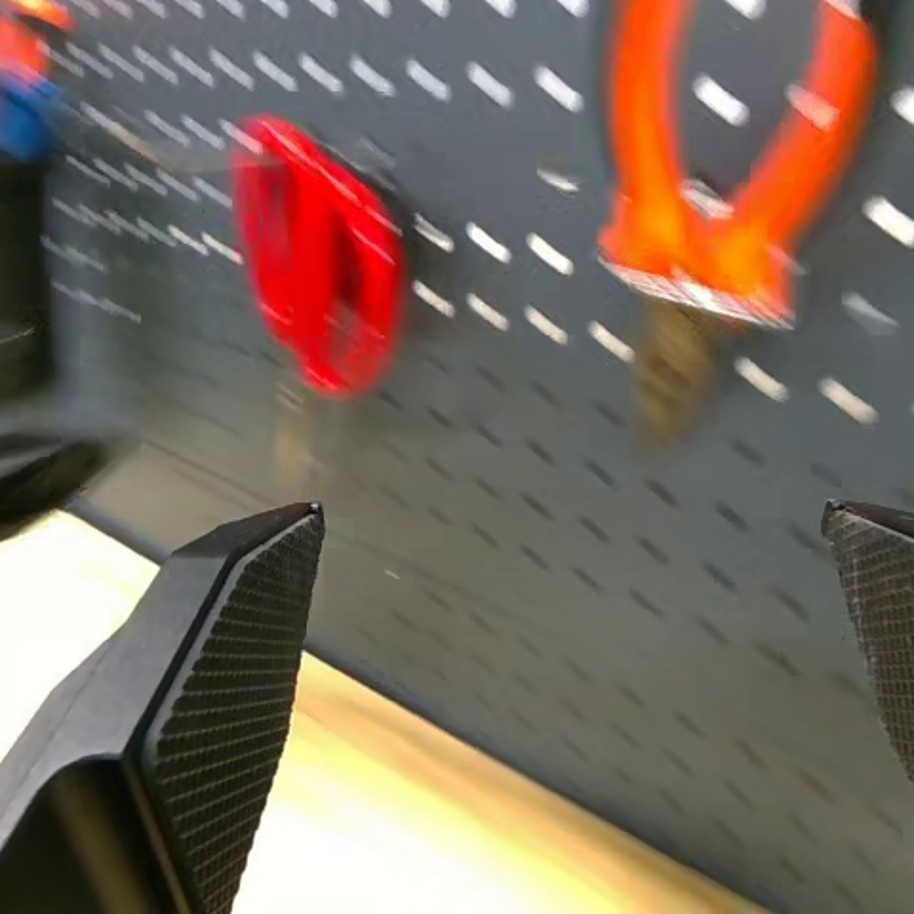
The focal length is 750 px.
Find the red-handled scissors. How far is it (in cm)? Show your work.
Pixel: (322, 238)
Opposite edges: (295, 128), (358, 393)
Span in pixels = sqrt((358 - 295)^2 + (393 - 128)^2) = 272 px
Physical span: about 10.0 cm
Distance = focal length * physical span / span in pixels = 750 * 10.0 / 272 = 27.6 cm
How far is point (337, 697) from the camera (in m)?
0.402
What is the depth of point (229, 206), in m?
0.300
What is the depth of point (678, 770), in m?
0.295
